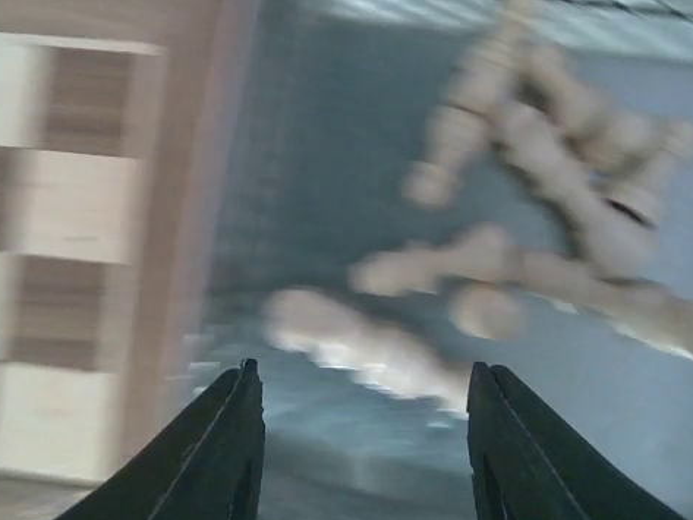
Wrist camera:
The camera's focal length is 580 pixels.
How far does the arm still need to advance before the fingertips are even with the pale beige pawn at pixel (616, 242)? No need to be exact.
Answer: approximately 0.07 meters
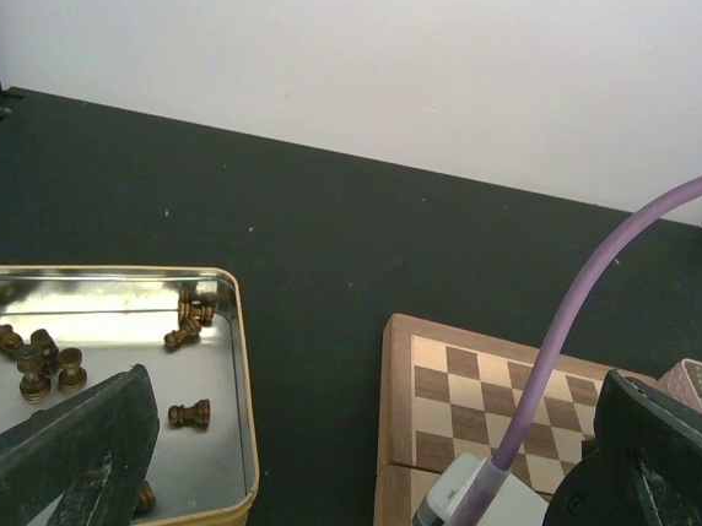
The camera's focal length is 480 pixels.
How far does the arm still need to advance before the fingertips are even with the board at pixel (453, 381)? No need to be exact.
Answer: approximately 0.24 meters
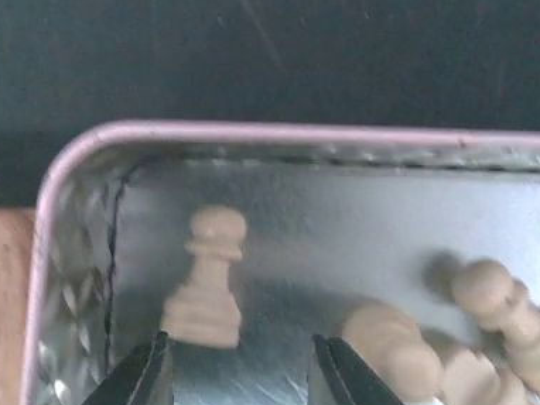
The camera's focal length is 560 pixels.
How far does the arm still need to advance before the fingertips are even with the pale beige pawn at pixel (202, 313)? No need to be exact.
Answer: approximately 0.02 meters
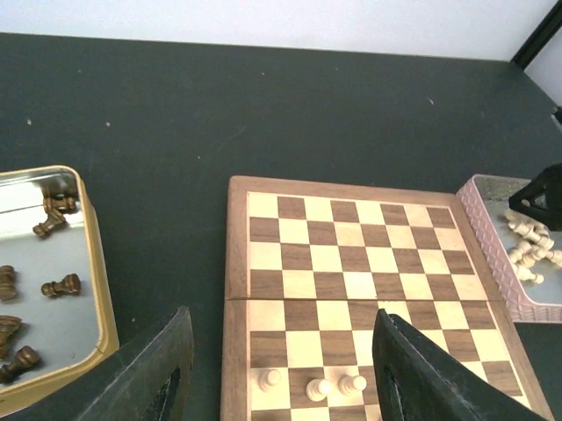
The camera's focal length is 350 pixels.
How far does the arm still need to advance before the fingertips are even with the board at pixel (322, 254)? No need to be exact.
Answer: approximately 0.22 meters
